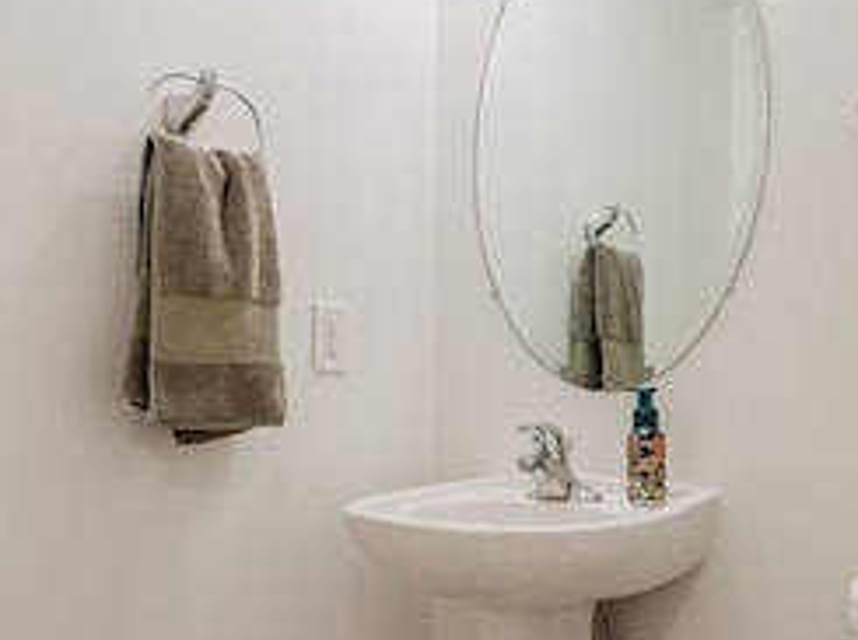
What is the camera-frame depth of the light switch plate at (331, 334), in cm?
161.4
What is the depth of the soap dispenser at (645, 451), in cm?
143.8
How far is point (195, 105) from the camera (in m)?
1.359
